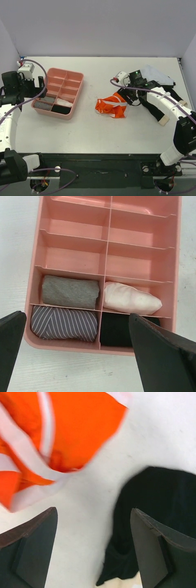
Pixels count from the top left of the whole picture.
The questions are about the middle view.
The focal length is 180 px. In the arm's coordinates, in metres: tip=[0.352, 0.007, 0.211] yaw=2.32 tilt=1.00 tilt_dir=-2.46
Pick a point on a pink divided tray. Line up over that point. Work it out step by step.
Pink divided tray: pixel (36, 257)
Going straight down, the gripper lands at: (71, 316)
Error right in the picture ≈ -0.056 m
Error up in the picture ≈ 0.091 m
Picture right, in the arm's axes = (cos(yaw), sin(yaw)) = (cos(2.32), sin(2.32)) = (-0.681, 0.732)
Picture up, in the arm's axes = (-sin(yaw), cos(yaw)) = (-0.732, -0.681)
Move = error right * picture right + error up * picture up = -0.056 * (-0.681, 0.732) + 0.091 * (-0.732, -0.681) = (-0.028, -0.103) m
Target = tip + move = (0.352, 0.007) + (-0.028, -0.103) = (0.324, -0.096) m
Distance to move = sqrt((-0.028)^2 + (-0.103)^2) = 0.107 m
Lined up to begin with (within 0.02 m)? 0.107 >= 0.02, so no
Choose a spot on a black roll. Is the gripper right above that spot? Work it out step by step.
Black roll: pixel (116, 328)
Going straight down, the gripper lands at: (71, 316)
Error right in the picture ≈ 0.074 m
Error up in the picture ≈ -0.020 m
Picture right, in the arm's axes = (cos(yaw), sin(yaw)) = (cos(2.32), sin(2.32)) = (-0.681, 0.732)
Picture up, in the arm's axes = (-sin(yaw), cos(yaw)) = (-0.732, -0.681)
Move = error right * picture right + error up * picture up = 0.074 * (-0.681, 0.732) + (-0.020) * (-0.732, -0.681) = (-0.036, 0.068) m
Target = tip + move = (0.352, 0.007) + (-0.036, 0.068) = (0.316, 0.075) m
Distance to move = sqrt((-0.036)^2 + 0.068^2) = 0.077 m
Lined up (within 0.02 m)? 0.077 >= 0.02, so no
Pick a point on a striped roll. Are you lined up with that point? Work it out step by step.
Striped roll: pixel (63, 323)
Going straight down, the gripper lands at: (71, 316)
Error right in the picture ≈ -0.012 m
Error up in the picture ≈ -0.012 m
Picture right, in the arm's axes = (cos(yaw), sin(yaw)) = (cos(2.32), sin(2.32)) = (-0.681, 0.732)
Picture up, in the arm's axes = (-sin(yaw), cos(yaw)) = (-0.732, -0.681)
Move = error right * picture right + error up * picture up = -0.012 * (-0.681, 0.732) + (-0.012) * (-0.732, -0.681) = (0.017, -0.001) m
Target = tip + move = (0.352, 0.007) + (0.017, -0.001) = (0.369, 0.006) m
Distance to move = sqrt(0.017^2 + (-0.001)^2) = 0.017 m
Lined up (within 0.02 m)? 0.017 < 0.02, so yes
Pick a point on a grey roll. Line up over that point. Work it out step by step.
Grey roll: pixel (70, 292)
Going straight down, the gripper lands at: (71, 316)
Error right in the picture ≈ -0.001 m
Error up in the picture ≈ 0.041 m
Picture right, in the arm's axes = (cos(yaw), sin(yaw)) = (cos(2.32), sin(2.32)) = (-0.681, 0.732)
Picture up, in the arm's axes = (-sin(yaw), cos(yaw)) = (-0.732, -0.681)
Move = error right * picture right + error up * picture up = -0.001 * (-0.681, 0.732) + 0.041 * (-0.732, -0.681) = (-0.029, -0.029) m
Target = tip + move = (0.352, 0.007) + (-0.029, -0.029) = (0.323, -0.022) m
Distance to move = sqrt((-0.029)^2 + (-0.029)^2) = 0.041 m
Lined up to begin with (within 0.02 m)? 0.041 >= 0.02, so no
